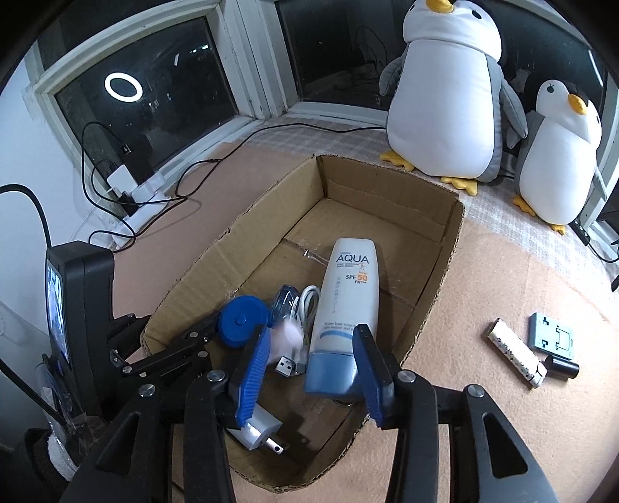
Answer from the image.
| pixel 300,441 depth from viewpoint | 14.7 cm. |
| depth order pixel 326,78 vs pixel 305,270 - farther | Pixel 326,78. |
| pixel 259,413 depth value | 14.0 cm. |
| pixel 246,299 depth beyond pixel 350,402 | 5.3 cm. |
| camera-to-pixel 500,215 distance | 23.5 cm. |
